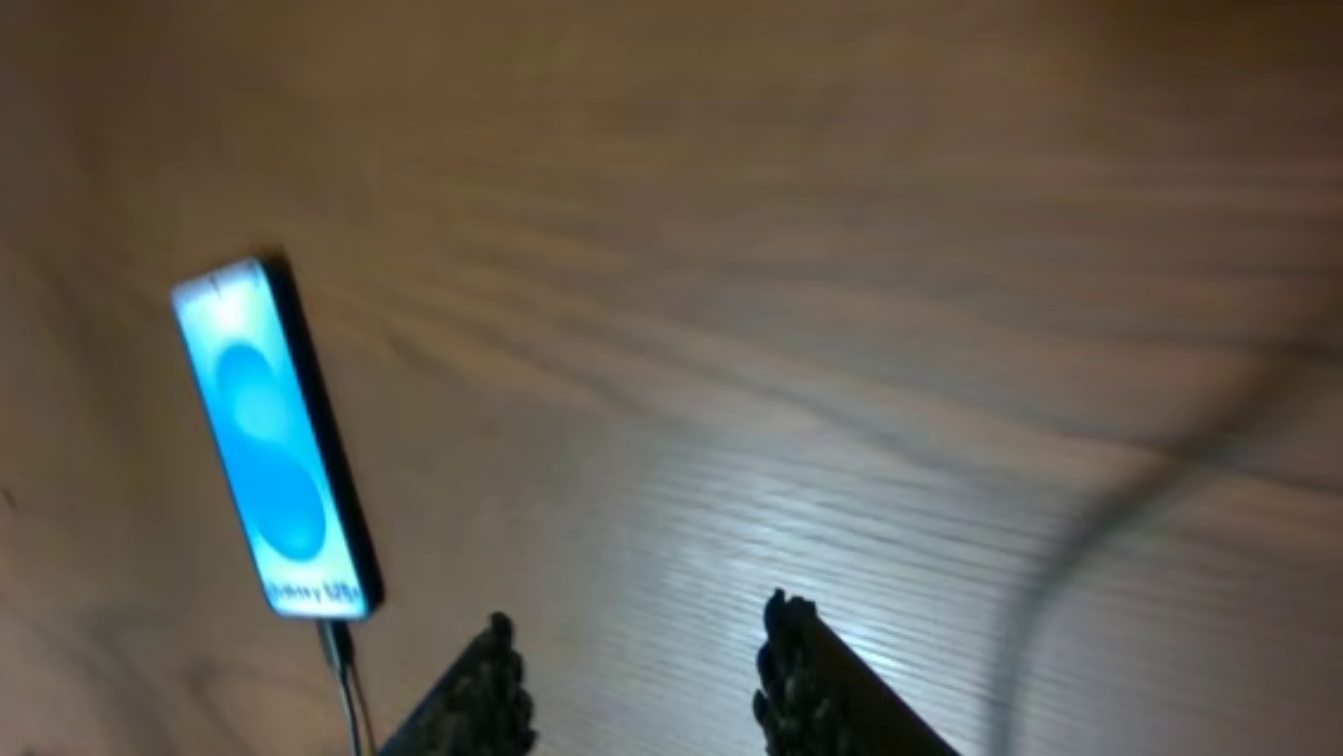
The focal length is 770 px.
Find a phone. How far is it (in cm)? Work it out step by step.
Position in the image: (236, 305)
Edge pixels: (225, 268), (333, 618)
Size in pixels = √((333 - 225)² + (618 - 268)²) = 366 px
Physical size ≈ 16.1 cm
Depth = focal length · physical size / size in pixels = 770 · 16.1 / 366 = 33.9 cm
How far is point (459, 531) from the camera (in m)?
0.309
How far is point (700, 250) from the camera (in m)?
0.233
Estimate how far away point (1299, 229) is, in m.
0.166
